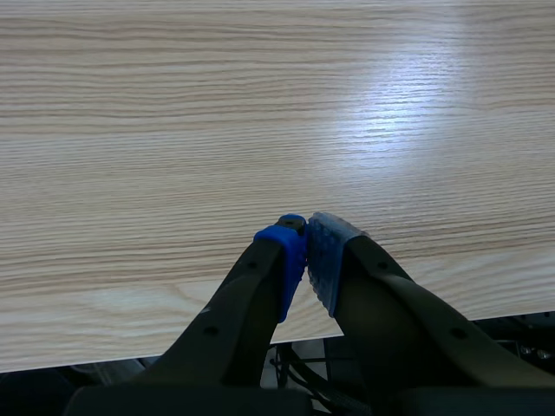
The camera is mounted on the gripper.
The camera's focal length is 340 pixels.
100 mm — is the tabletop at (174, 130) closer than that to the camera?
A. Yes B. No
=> B. No
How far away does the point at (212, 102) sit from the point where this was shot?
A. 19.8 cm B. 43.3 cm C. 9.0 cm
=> A. 19.8 cm
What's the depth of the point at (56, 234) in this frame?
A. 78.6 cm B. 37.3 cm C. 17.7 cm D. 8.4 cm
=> C. 17.7 cm
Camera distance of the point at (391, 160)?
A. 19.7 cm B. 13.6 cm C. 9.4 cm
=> A. 19.7 cm
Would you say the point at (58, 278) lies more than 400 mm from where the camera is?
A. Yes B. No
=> B. No
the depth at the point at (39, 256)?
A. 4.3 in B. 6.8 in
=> B. 6.8 in
